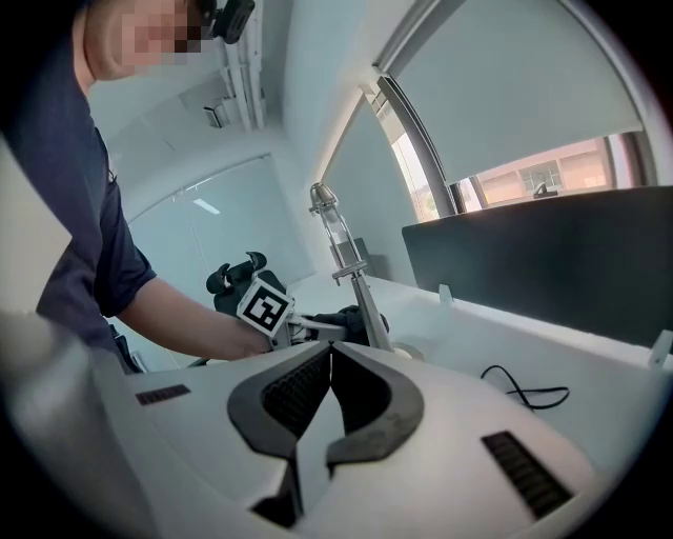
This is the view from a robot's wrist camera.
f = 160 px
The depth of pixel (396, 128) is 63 centimeters.
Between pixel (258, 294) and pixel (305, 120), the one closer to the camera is pixel (258, 294).
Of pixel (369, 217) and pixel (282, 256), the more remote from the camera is pixel (282, 256).
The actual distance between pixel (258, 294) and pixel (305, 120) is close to 161 centimeters.
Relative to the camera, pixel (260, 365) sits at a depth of 7 centimeters.
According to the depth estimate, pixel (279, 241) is 184 centimeters from the camera.
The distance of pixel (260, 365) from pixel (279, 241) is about 192 centimeters.
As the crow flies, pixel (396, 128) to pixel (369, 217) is 56 centimeters.
